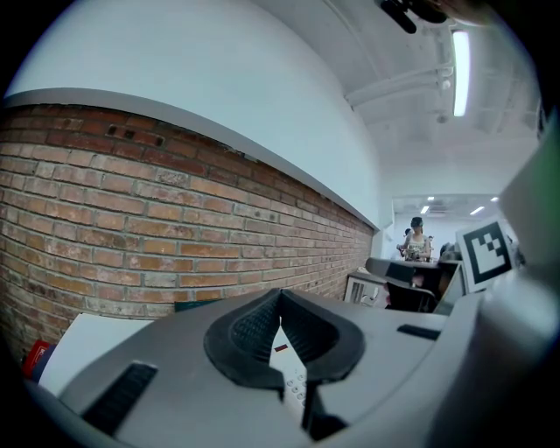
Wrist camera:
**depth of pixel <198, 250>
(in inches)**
~17.1 inches.

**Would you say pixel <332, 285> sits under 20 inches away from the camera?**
No.

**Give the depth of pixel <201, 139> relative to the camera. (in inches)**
~16.4 inches.

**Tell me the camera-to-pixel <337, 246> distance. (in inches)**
~46.5 inches.

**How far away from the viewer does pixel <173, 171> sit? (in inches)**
~14.5 inches.

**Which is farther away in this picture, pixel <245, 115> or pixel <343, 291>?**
Pixel <343, 291>.

